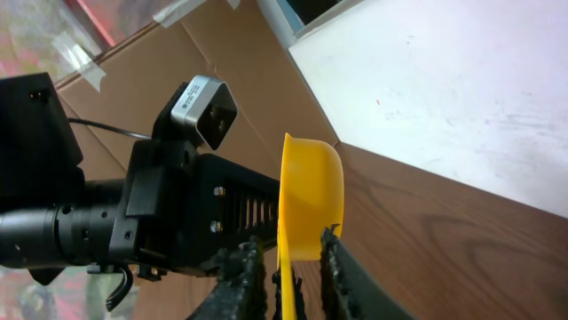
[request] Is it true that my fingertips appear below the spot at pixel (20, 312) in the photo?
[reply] no
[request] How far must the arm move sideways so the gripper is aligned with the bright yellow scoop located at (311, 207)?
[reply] 1.3 centimetres to the right
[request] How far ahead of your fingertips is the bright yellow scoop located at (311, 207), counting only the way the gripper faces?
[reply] about 3.7 centimetres
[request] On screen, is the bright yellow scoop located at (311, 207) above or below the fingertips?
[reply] above
